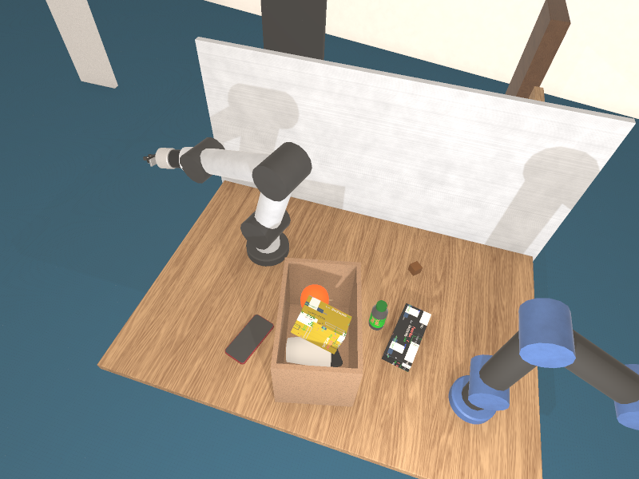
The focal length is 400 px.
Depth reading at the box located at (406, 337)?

approx. 113 cm

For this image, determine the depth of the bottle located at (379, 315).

approx. 112 cm

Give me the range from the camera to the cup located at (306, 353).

approx. 104 cm

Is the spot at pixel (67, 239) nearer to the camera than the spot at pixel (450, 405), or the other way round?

the spot at pixel (450, 405)

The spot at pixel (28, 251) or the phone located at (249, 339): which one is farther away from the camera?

the spot at pixel (28, 251)

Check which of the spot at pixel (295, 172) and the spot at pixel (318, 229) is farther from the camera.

the spot at pixel (318, 229)

